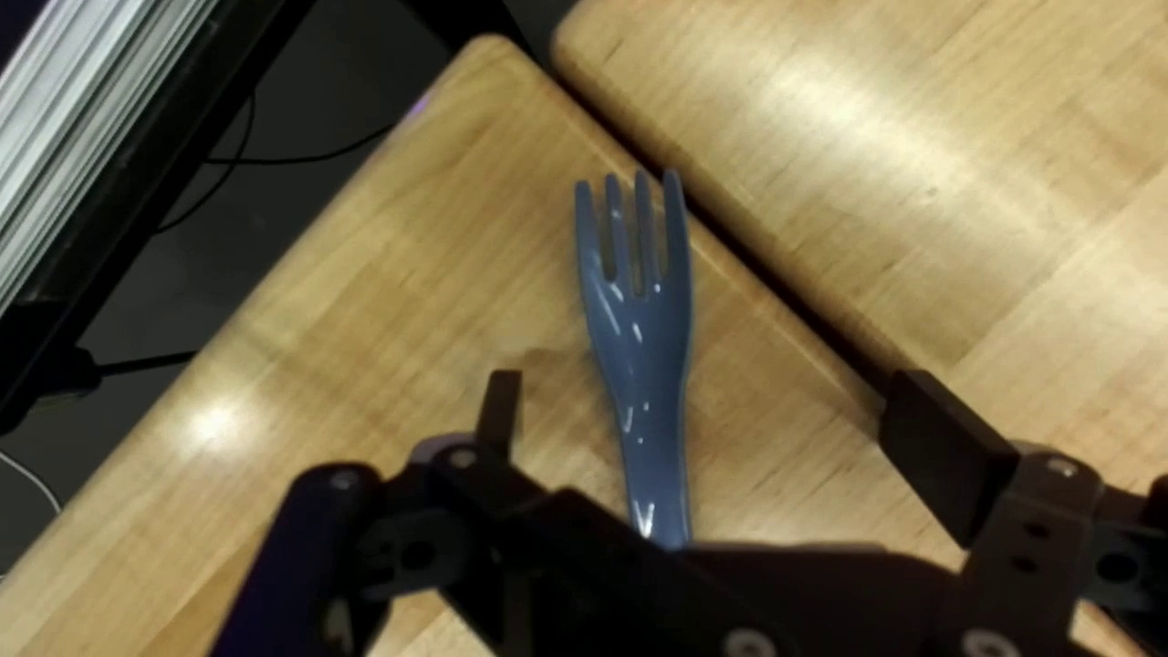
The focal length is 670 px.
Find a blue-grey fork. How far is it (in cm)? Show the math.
Pixel: (643, 365)
Opposite edges: (596, 363), (688, 357)
Apparent size = sqrt((688 - 596)**2 + (363 - 357)**2) = 92 px
Actual size ~ 2.2 cm
Distance from the camera = focal length * actual size / apparent size = 670 * 2.2 / 92 = 16.0 cm
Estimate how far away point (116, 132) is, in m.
0.231
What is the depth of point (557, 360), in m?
0.170
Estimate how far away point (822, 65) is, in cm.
15.8
